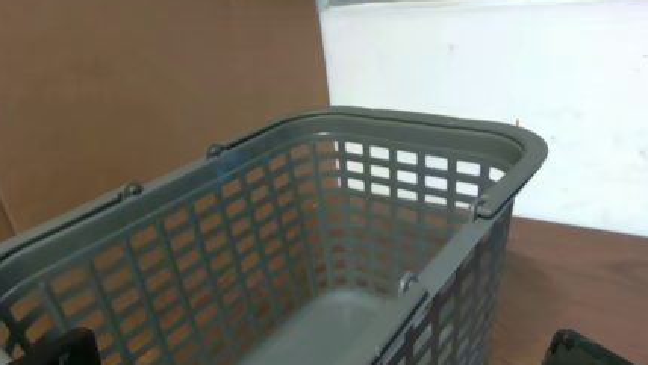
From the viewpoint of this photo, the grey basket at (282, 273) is 60.9 cm away.
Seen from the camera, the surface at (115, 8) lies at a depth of 55.1 cm.
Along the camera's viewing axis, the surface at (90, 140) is 54.9 cm out.
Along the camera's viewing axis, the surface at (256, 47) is 74.6 cm out.
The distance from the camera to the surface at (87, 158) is 54.9 cm.
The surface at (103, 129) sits 56.0 cm from the camera.
